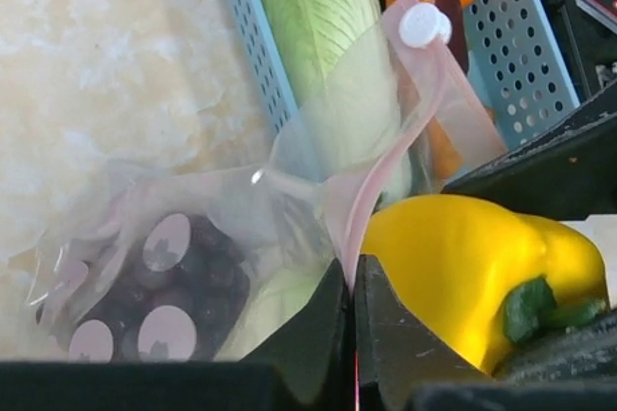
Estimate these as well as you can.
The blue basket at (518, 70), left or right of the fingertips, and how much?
Right 123mm.
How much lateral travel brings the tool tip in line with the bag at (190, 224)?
Left 94mm.
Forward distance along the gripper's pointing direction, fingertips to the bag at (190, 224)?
About 117mm.
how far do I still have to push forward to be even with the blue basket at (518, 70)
About 275mm.
